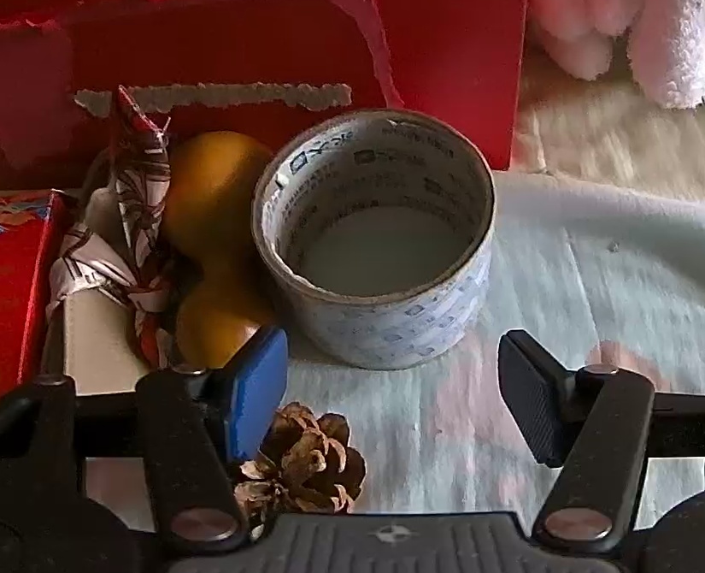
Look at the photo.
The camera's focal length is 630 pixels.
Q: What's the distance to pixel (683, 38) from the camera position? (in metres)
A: About 0.216 metres.
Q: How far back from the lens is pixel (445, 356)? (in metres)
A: About 0.234 metres.
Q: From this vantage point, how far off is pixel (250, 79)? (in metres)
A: About 0.222 metres.
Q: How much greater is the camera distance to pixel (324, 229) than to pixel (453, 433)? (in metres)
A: About 0.040 metres.
